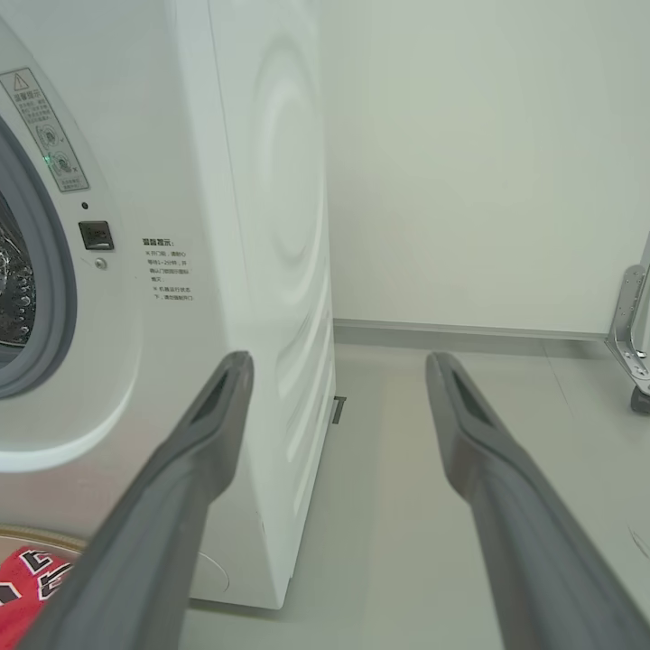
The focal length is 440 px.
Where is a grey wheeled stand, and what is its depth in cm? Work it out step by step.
Pixel: (649, 391)
Edge pixels: (622, 283), (643, 413)
Apparent size = sqrt((643 - 622)^2 + (413 - 283)^2) = 132 px
Actual size ≈ 25.6 cm
Depth = focal length * actual size / apparent size = 440 * 25.6 / 132 = 85.3 cm
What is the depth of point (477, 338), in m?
1.11
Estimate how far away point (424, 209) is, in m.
0.86
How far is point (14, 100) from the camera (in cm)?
28.4
